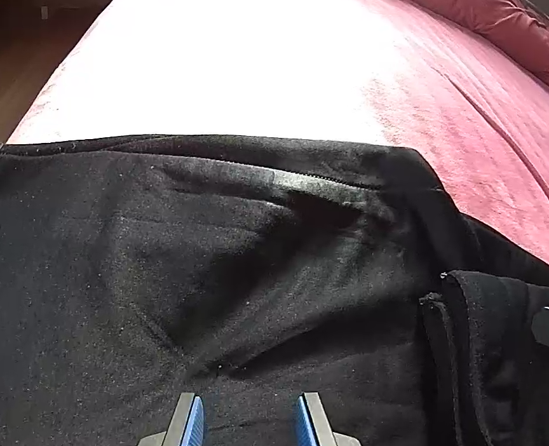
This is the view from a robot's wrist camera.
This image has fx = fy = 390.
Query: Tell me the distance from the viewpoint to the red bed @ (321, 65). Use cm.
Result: approx. 44.3 cm
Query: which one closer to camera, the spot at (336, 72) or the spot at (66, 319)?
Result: the spot at (66, 319)
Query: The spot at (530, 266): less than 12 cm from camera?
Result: no
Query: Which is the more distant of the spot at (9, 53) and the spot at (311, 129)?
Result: the spot at (9, 53)
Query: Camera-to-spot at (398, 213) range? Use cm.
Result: approx. 26.4 cm
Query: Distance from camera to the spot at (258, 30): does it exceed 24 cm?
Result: yes
